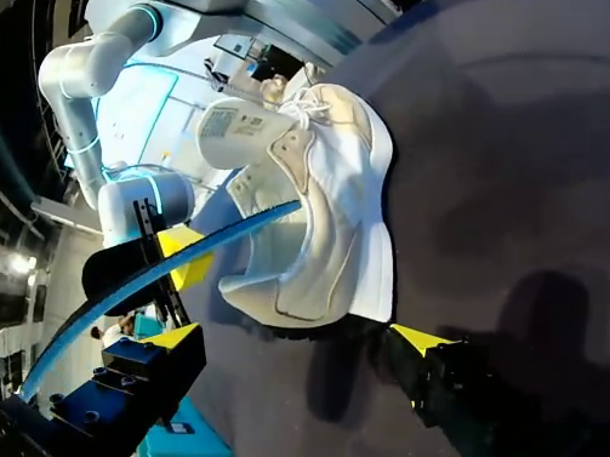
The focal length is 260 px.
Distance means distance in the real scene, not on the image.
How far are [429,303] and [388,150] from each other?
14.2 centimetres

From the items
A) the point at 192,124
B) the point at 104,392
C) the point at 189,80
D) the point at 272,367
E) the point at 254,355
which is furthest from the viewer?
the point at 192,124

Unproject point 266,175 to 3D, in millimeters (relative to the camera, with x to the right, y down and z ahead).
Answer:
(-36, -50, 236)

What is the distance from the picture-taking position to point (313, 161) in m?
0.180

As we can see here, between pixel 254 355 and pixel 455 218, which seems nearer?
pixel 455 218

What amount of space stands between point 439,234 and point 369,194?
67mm

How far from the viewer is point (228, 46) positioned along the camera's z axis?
2018 mm

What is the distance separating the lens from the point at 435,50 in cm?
21.1

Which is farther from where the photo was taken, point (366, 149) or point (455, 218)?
point (366, 149)

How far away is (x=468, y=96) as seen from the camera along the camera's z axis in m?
0.172

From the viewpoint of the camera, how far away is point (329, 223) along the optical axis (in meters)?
0.167

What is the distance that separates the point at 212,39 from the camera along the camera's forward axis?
7.405 ft

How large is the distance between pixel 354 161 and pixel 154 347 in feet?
0.621

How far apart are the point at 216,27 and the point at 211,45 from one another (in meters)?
2.579

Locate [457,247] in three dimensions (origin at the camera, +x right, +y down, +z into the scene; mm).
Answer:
(108, 13, 158)

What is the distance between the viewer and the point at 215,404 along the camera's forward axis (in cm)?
37.7

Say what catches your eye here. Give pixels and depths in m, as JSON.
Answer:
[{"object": "shoe", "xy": [330, 203], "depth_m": 0.172}, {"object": "insole", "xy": [195, 250], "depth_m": 0.117}]

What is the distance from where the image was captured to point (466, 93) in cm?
17.5
